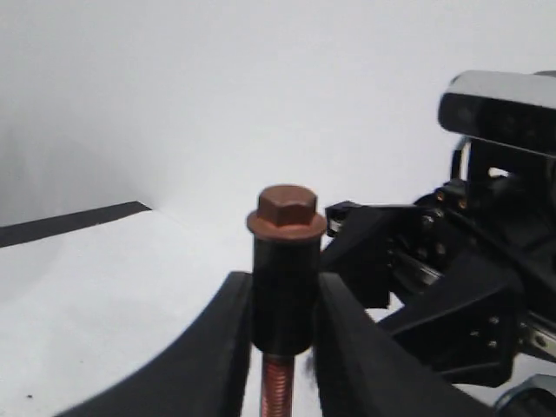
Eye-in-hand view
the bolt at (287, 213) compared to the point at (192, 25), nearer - the bolt at (287, 213)
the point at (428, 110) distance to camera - 24.8 in
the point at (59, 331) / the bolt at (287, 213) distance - 19.1 in
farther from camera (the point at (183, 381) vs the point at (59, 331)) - the point at (59, 331)
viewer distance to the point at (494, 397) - 26.7 in
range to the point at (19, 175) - 40.0 in
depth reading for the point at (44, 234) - 26.2 in
